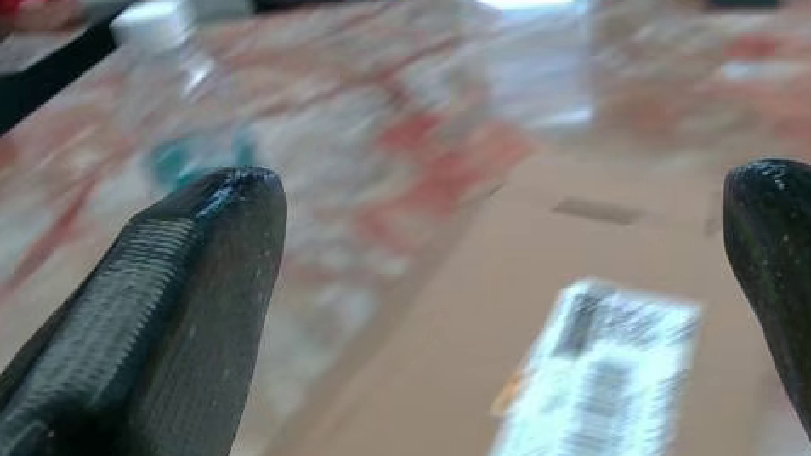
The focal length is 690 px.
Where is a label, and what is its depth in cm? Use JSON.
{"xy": [594, 402], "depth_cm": 23.9}
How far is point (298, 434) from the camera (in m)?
0.250
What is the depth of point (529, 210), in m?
0.350
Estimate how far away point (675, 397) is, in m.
0.238
